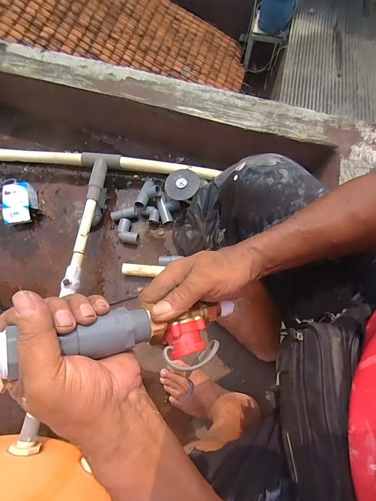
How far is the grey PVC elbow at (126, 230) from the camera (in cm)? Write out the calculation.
Opposite edges: (127, 219), (127, 244)
True size ≈ 7.5 cm
Apparent size = 244 - 219 = 25 px
Focal length ≈ 270 px
Distance from the camera = focal length · true size / apparent size = 270 · 7.5 / 25 = 81.0 cm
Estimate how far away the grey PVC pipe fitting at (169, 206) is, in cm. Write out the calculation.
Opposite edges: (176, 201), (162, 224)
True size ≈ 8.3 cm
Apparent size = √((176 - 162)² + (224 - 201)²) = 27 px
Distance from the camera = focal length · true size / apparent size = 270 · 8.3 / 27 = 83.0 cm
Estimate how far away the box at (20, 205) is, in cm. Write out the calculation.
Opposite edges: (20, 181), (20, 224)
True size ≈ 12.8 cm
Apparent size = 224 - 181 = 43 px
Distance from the camera = focal length · true size / apparent size = 270 · 12.8 / 43 = 80.4 cm
